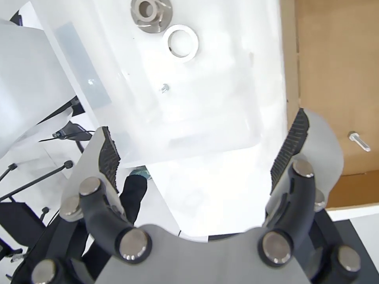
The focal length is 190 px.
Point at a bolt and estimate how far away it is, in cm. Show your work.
Location: (360, 143)
Edges: (348, 132), (370, 148)
Size in the image = sqrt((370 - 348)^2 + (148 - 132)^2) = 27 px
Actual size ≈ 3.7 cm
Depth = focal length * actual size / size in the image = 190 * 3.7 / 27 = 26.0 cm
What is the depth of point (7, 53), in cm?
26.8
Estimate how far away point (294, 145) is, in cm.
9.4
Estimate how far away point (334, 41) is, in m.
0.241
